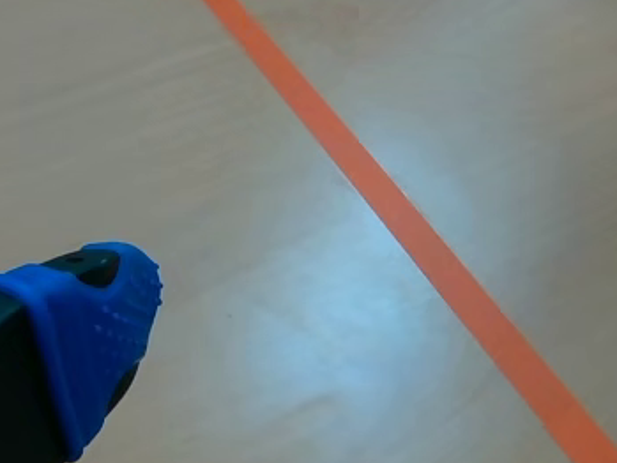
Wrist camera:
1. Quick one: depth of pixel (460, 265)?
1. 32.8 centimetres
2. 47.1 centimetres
1. 32.8 centimetres
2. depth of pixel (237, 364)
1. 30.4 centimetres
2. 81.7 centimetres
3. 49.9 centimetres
1. 30.4 centimetres
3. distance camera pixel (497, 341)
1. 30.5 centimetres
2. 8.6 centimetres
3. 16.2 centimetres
1. 30.5 centimetres
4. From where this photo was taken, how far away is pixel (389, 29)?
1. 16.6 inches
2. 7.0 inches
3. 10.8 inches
1. 16.6 inches
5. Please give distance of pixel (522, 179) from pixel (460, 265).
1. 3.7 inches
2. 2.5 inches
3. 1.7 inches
2. 2.5 inches
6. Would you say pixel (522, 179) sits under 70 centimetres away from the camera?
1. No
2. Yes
2. Yes
